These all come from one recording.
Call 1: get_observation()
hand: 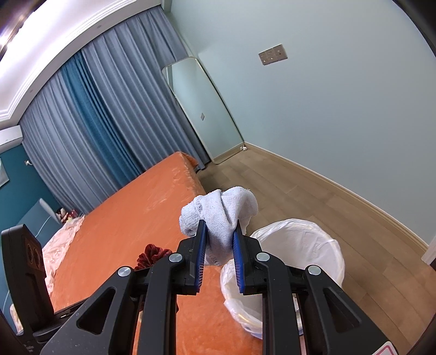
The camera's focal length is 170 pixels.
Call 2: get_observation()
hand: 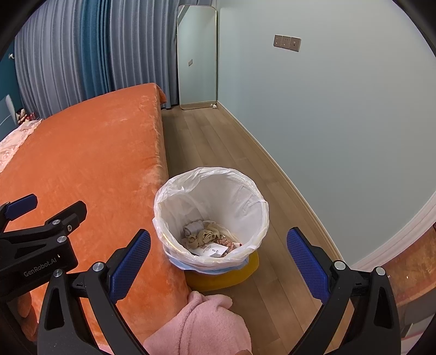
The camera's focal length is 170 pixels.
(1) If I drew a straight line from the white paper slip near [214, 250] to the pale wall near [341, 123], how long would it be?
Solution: 0.78 metres
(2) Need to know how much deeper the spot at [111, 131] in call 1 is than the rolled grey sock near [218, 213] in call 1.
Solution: 1.57 metres
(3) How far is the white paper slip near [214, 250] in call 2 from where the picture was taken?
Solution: 0.48 metres
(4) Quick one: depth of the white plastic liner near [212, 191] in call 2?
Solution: 0.49 metres
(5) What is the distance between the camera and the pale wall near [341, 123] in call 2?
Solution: 0.62 metres
